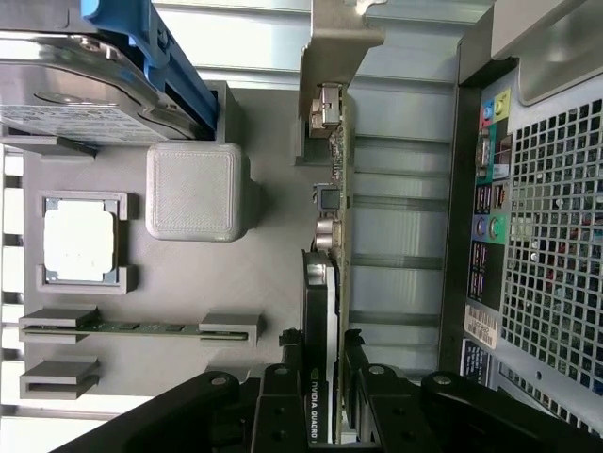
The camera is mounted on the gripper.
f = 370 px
distance from camera to the surface at (363, 285): 25.9cm
camera-to-surface at (402, 60) distance: 25.0cm
the surface at (215, 349) z-depth: 25.2cm
the surface at (399, 134)–the surface at (363, 285) distance: 10.7cm
viewer distance to the surface at (398, 327): 26.1cm
lens-to-surface at (399, 134) distance: 25.3cm
distance between the surface at (64, 372) and the surface at (398, 327): 22.1cm
